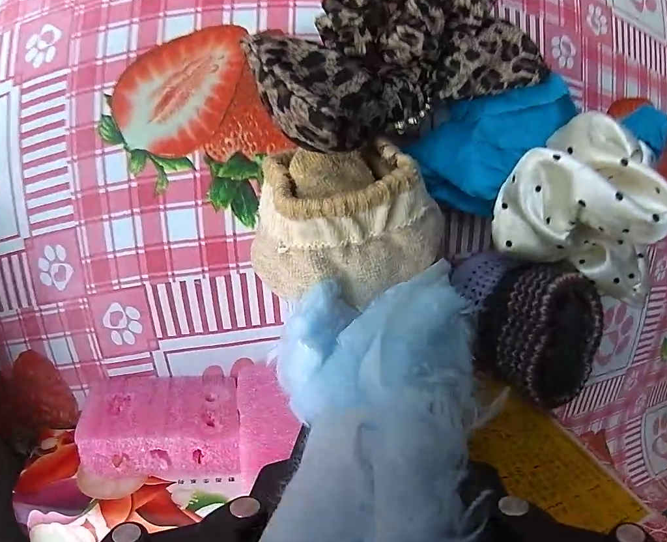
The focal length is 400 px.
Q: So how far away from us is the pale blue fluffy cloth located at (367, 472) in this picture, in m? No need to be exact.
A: 0.07 meters.
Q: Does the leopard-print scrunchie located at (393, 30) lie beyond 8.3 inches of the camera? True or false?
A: False.
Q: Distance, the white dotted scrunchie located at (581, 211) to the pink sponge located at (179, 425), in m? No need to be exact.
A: 0.16 meters.
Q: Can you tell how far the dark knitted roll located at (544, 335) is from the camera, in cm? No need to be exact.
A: 13 centimeters.
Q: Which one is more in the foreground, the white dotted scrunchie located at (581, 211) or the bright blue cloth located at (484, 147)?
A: The white dotted scrunchie.
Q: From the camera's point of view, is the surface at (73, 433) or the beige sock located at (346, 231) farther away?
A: The surface at (73, 433).
